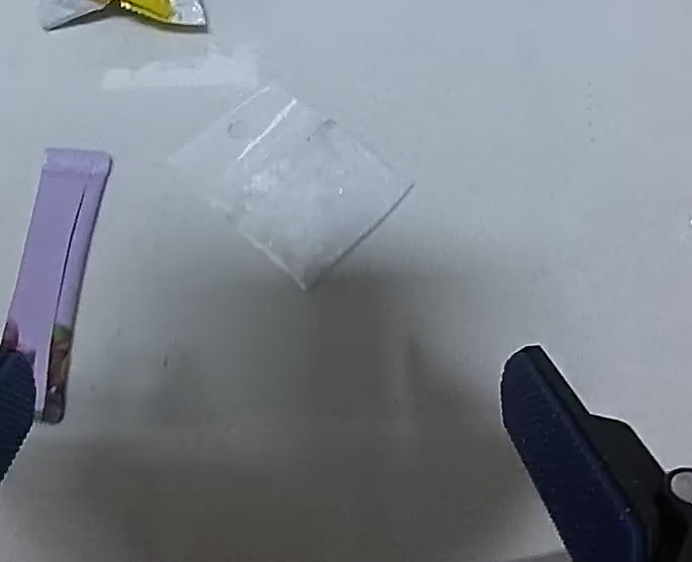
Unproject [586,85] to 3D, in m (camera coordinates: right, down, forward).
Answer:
(0.119, -0.090, 0.276)

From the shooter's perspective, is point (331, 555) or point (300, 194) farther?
point (300, 194)

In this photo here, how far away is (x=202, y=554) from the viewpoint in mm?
175

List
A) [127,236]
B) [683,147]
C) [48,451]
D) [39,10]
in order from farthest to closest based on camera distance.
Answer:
1. [683,147]
2. [39,10]
3. [127,236]
4. [48,451]

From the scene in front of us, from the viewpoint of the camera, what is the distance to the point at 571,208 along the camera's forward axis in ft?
0.802

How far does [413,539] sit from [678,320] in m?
0.137

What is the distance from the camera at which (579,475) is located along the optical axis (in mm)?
87

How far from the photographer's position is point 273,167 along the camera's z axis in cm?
23.4

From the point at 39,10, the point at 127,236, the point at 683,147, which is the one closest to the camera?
the point at 127,236

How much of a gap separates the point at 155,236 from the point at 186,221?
0.012 m

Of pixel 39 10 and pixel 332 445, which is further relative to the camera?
pixel 39 10

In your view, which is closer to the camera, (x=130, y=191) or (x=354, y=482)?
(x=354, y=482)

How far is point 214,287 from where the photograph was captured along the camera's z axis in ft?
0.692

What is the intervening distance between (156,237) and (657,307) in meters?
0.197

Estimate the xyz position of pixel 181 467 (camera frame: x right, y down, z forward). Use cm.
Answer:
(-5.0, 6.0, 18.5)

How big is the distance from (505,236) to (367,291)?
0.060 metres

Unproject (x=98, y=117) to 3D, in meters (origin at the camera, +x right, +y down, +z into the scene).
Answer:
(-0.101, -0.065, 0.233)

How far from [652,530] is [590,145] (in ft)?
0.726

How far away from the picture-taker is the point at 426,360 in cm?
21.0

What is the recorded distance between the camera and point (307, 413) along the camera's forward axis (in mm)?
198

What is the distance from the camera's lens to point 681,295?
0.235m

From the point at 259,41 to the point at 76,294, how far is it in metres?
0.139

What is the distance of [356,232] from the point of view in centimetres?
22.7
